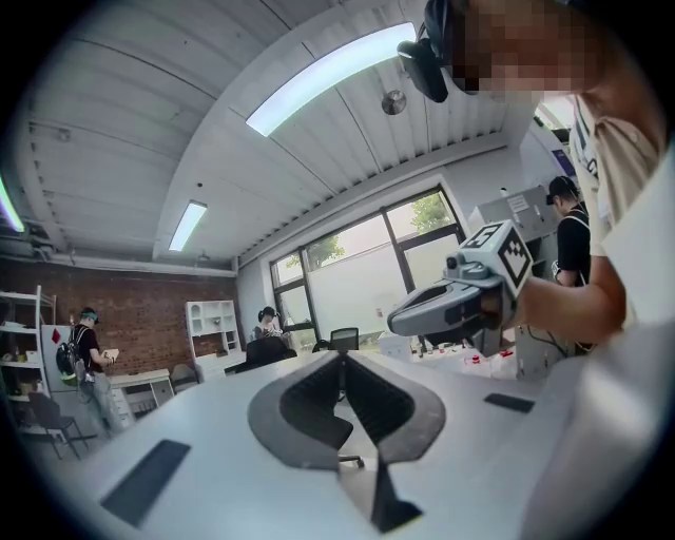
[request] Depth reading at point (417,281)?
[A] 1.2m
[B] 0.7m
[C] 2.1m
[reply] C
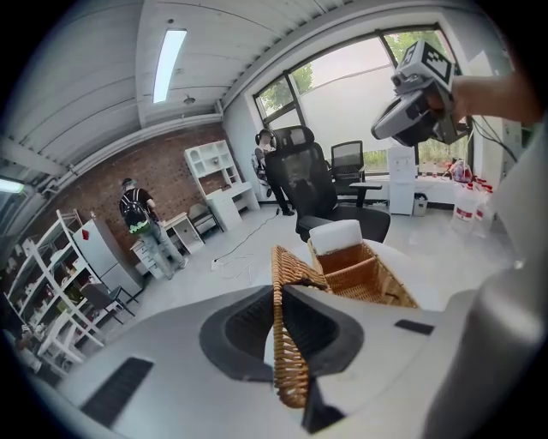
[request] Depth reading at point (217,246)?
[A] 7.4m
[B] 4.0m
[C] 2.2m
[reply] C
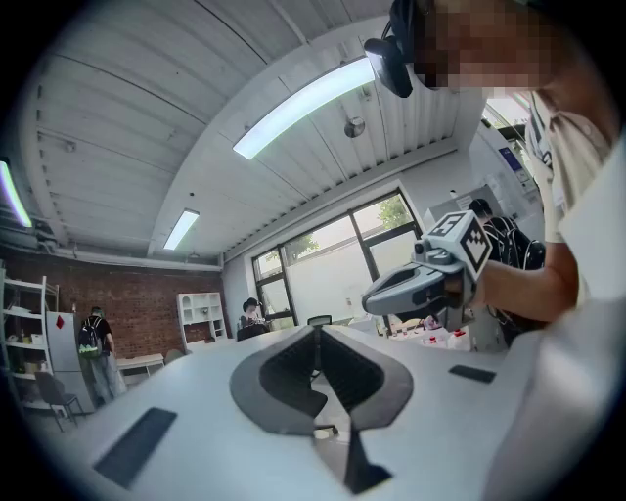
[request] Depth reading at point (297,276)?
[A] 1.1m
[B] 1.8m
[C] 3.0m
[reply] C
